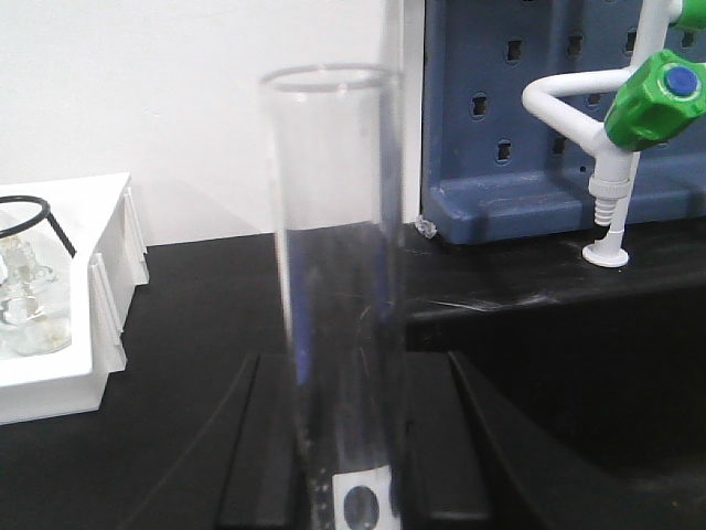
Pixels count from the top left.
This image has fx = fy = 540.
Relative to the camera, the spot at (56, 162) is deeper than the spot at (403, 413) by 49 centimetres.
The spot at (521, 17) appears at a camera distance of 56 centimetres.
The estimated depth of the spot at (162, 222) from the camera is 63 centimetres.
The z-distance from the camera to the spot at (201, 263) is 60 centimetres.
Seen from the camera, the spot at (654, 178) lies at a depth of 63 centimetres.
The distance of the spot at (403, 413) from the spot at (521, 17) is about 56 centimetres.
Straight-line distance, the spot at (140, 76) to the spot at (654, 178): 57 centimetres.
